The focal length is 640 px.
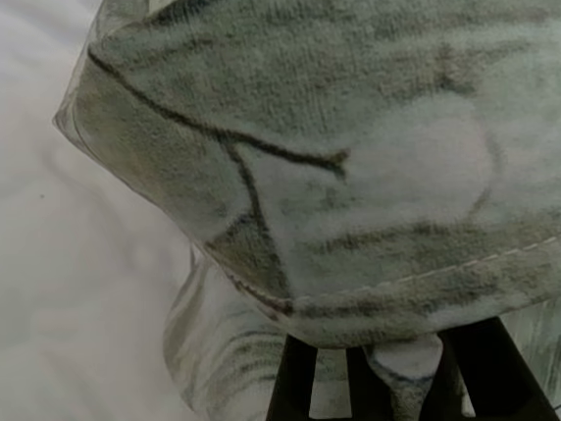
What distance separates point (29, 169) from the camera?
32.3cm

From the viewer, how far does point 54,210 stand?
12.49 inches

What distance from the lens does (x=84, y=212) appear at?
319mm

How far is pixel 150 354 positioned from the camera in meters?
0.300

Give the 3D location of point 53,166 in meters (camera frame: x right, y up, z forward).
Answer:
(-0.112, 0.021, 0.326)

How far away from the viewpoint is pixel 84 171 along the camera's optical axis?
327mm

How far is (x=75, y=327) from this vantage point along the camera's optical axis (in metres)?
0.300

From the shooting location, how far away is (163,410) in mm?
293

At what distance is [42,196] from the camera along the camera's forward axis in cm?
31.9

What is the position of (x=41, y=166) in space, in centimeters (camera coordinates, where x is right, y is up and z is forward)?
(-11.8, 2.1, 32.5)

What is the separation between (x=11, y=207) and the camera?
31.6 cm
